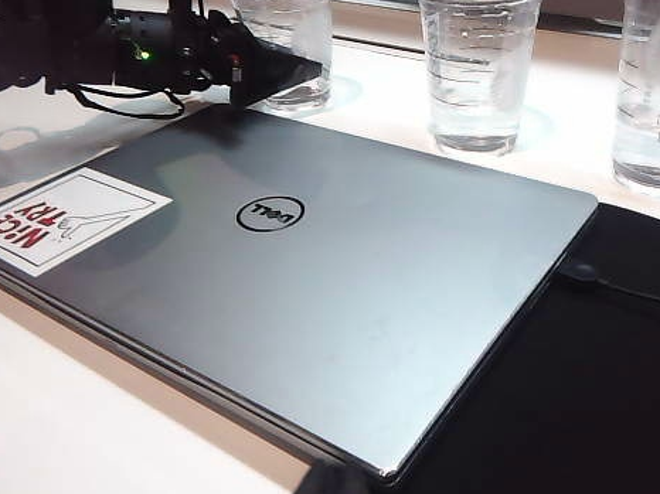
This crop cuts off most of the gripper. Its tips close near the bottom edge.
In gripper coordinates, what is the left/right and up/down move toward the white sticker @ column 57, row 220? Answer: left 19.7 cm, down 10.8 cm
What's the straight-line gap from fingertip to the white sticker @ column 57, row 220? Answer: ~34.6 cm
